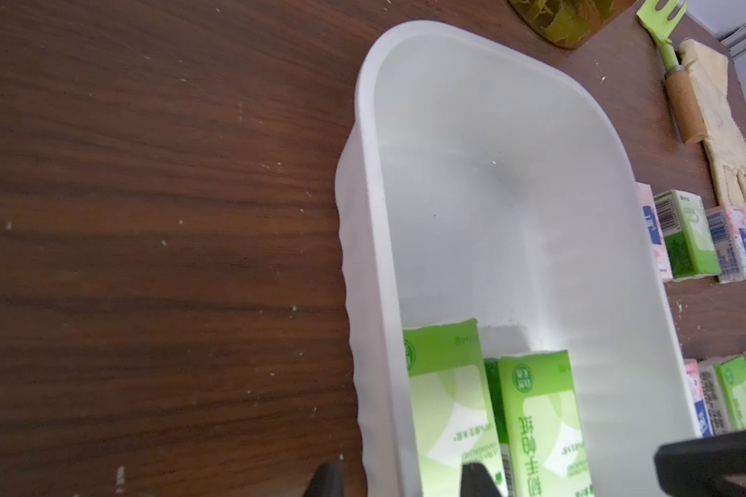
forward gap from fingertips along the tool axis to the white storage box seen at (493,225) = 15.1 cm
forward gap from fingertips along the tool axis to the green-and-white pocket tissue packet seen at (532,388) = 7.1 cm
the white storage box left or right of hand = Right
the green-and-white pocket tissue packet seen at (532,388) left/right from fingers = Right 6.0 cm
